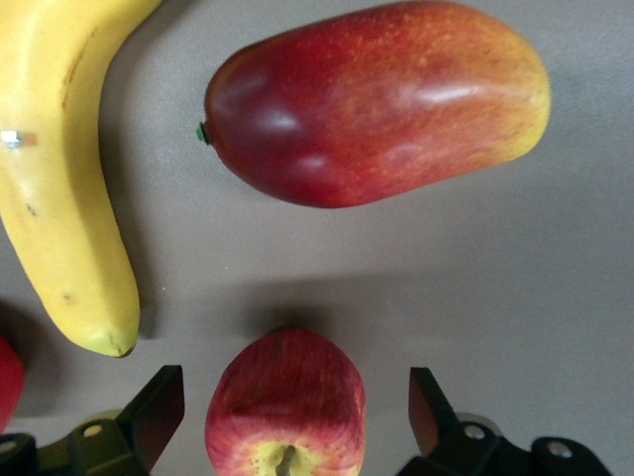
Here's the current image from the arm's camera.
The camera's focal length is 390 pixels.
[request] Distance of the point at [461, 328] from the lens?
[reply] Roughly 20 centimetres
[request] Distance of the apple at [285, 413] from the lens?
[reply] Roughly 14 centimetres
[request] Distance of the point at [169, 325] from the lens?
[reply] Roughly 20 centimetres
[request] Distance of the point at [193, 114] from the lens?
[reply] Roughly 17 centimetres
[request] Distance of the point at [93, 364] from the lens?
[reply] Roughly 21 centimetres
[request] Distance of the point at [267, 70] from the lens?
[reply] Roughly 12 centimetres
